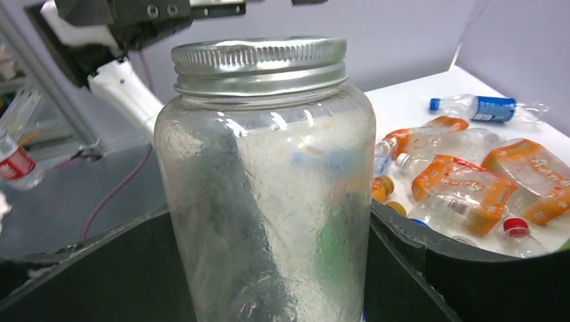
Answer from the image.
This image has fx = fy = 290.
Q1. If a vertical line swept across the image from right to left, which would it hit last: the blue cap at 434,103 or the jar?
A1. the jar

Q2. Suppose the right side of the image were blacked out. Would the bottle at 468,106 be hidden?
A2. yes

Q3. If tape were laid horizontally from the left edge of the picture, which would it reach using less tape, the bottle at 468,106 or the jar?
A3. the jar

